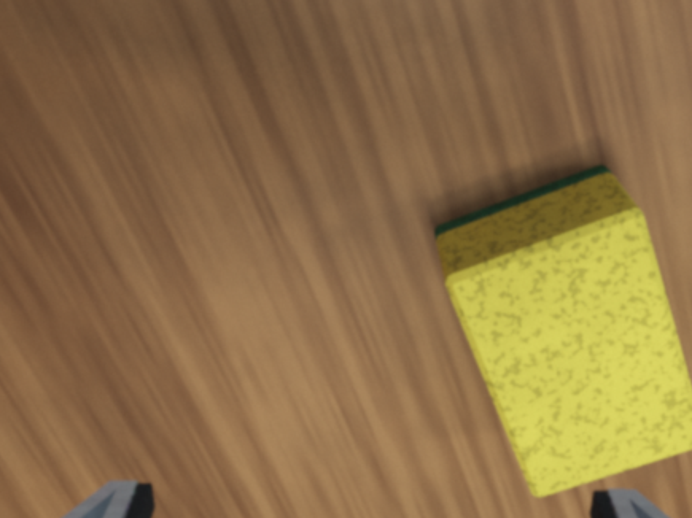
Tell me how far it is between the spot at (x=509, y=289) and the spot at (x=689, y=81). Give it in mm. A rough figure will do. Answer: About 84 millimeters
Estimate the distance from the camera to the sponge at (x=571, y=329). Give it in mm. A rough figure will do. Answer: About 246 millimeters
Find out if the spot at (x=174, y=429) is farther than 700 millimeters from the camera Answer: No
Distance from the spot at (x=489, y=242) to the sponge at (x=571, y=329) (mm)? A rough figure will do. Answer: About 35 millimeters
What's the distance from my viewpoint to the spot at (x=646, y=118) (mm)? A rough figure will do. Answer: About 257 millimeters
